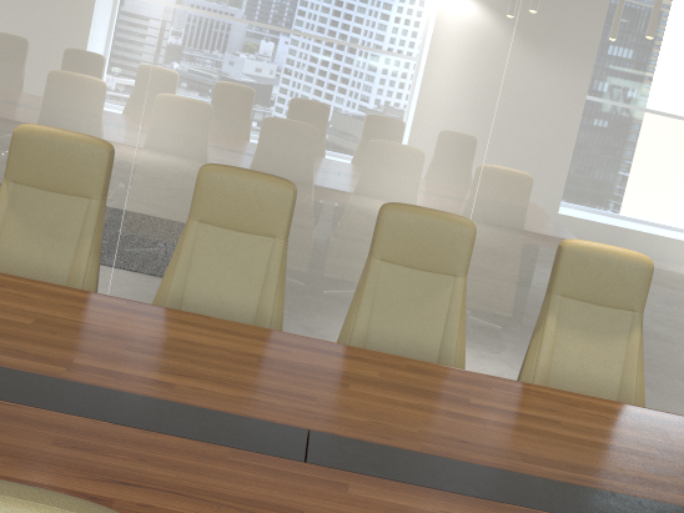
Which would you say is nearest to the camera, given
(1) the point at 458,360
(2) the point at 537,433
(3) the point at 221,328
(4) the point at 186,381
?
(4) the point at 186,381

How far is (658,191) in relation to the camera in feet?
21.3

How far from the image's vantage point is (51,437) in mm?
2815

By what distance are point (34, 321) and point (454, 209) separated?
3293 mm

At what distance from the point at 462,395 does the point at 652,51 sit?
10.6 feet

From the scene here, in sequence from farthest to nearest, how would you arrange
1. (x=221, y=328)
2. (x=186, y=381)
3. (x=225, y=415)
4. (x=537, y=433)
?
(x=221, y=328)
(x=537, y=433)
(x=186, y=381)
(x=225, y=415)

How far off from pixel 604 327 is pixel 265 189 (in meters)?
1.60

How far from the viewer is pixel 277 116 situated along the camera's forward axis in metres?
6.42

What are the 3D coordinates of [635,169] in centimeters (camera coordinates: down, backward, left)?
(-51, -646, -173)

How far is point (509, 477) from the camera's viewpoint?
127 inches

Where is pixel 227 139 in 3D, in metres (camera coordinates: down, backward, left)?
(-0.68, -6.45, 0.67)

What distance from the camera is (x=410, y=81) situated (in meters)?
6.37

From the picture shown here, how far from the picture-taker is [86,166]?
4.69 metres

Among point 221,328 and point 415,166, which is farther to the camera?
point 415,166

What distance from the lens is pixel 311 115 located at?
641cm

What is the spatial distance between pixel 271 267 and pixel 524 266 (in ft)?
7.54

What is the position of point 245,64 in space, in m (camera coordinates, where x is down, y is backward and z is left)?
(-1.11, -6.36, 0.56)

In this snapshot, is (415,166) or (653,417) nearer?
(653,417)

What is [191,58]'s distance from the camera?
6.36 m

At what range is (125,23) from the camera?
6.33 meters

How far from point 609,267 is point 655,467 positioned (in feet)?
4.52

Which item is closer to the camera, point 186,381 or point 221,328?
point 186,381

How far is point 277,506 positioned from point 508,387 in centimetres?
167
